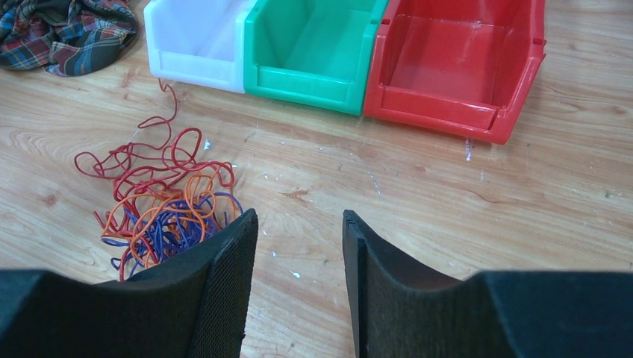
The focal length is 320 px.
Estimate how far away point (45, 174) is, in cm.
34.8
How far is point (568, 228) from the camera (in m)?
0.24
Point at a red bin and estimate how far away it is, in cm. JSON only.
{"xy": [457, 57], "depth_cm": 33.5}
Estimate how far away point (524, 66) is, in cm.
23.0
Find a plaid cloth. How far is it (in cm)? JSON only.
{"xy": [69, 36], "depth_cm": 42.3}
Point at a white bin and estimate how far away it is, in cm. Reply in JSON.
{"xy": [194, 27], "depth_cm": 38.5}
